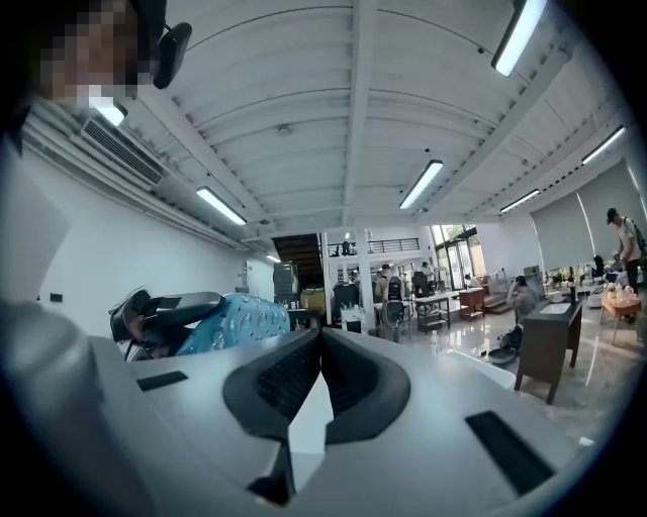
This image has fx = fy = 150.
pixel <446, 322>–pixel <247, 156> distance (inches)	197.1
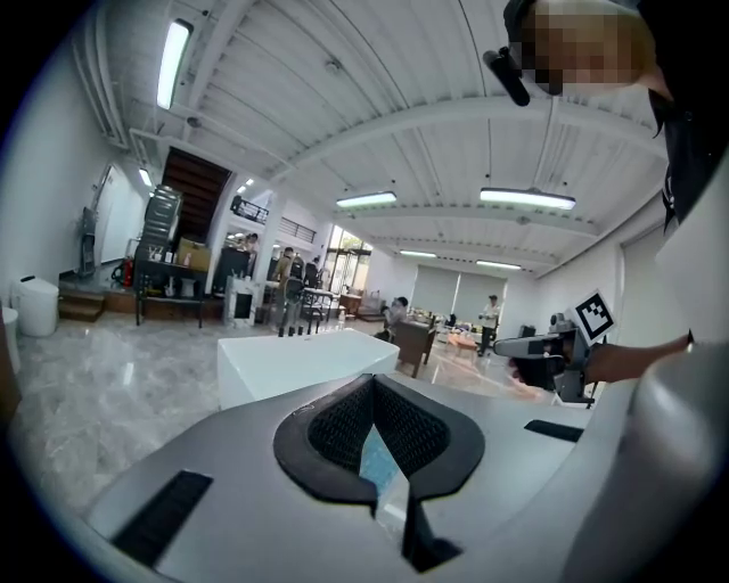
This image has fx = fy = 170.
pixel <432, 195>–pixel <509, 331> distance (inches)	175.4
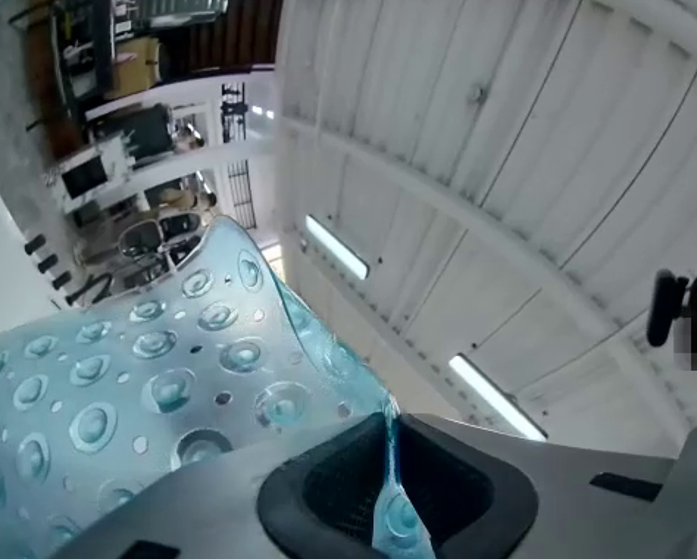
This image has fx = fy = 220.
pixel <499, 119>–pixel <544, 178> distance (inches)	19.1
